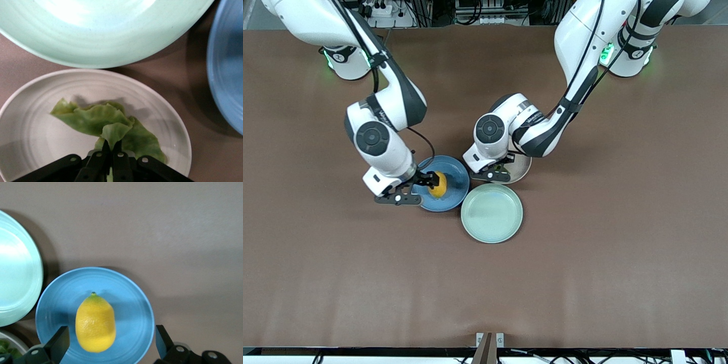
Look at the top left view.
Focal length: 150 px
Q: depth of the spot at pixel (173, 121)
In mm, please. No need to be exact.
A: 136
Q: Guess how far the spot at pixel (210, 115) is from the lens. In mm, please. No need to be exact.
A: 156
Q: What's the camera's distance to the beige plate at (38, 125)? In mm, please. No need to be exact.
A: 156
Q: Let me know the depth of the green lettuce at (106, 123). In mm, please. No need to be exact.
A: 138
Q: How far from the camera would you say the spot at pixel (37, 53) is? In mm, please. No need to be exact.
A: 110
